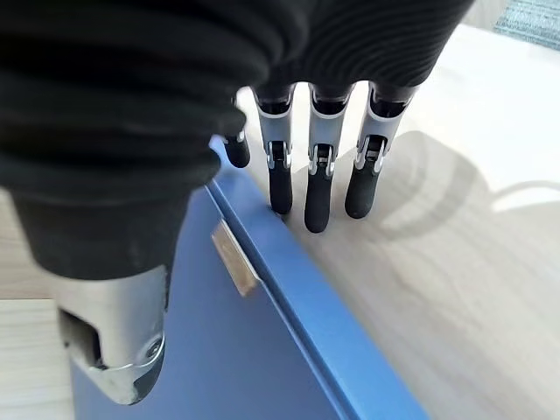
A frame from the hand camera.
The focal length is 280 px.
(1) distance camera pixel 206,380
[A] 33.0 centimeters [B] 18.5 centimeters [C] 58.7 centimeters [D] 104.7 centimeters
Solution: [B] 18.5 centimeters
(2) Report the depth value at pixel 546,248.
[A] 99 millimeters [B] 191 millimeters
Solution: [A] 99 millimeters
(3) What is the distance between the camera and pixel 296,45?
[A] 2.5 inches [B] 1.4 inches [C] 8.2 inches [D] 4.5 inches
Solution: [A] 2.5 inches
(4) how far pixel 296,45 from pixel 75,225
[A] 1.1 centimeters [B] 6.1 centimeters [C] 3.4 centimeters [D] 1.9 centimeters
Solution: [B] 6.1 centimeters
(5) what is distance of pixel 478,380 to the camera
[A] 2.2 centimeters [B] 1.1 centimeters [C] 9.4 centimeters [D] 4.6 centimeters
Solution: [C] 9.4 centimeters
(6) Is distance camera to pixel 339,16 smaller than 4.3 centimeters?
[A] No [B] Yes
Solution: [A] No
